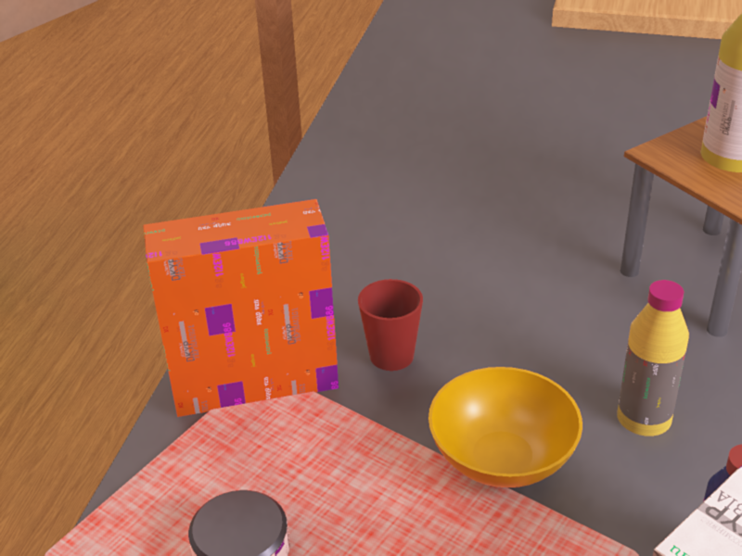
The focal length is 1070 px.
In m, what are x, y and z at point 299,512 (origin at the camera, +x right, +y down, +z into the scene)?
(-0.065, 0.213, 0.971)

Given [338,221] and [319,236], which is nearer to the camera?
[319,236]

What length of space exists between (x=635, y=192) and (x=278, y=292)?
421 millimetres

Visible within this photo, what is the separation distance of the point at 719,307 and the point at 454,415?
31.8 centimetres

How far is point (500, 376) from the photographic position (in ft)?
3.427

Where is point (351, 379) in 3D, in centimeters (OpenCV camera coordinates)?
(-2.0, 10.6, 111.2)

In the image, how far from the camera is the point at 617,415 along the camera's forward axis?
1059 mm

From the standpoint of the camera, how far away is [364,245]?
4.265 ft

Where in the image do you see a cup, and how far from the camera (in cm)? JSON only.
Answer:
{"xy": [390, 333], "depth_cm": 107.9}

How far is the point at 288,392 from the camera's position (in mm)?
1089

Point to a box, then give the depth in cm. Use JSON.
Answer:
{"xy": [244, 305], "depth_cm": 101.0}

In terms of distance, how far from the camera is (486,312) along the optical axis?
46.91 inches

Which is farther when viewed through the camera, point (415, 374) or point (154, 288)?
point (415, 374)

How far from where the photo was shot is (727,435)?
103.3 centimetres

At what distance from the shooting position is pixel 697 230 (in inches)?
51.31

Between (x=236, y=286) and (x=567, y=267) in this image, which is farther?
(x=567, y=267)

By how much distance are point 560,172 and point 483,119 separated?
0.569 feet

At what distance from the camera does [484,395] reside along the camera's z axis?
41.23 inches

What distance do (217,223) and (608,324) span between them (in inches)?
17.66
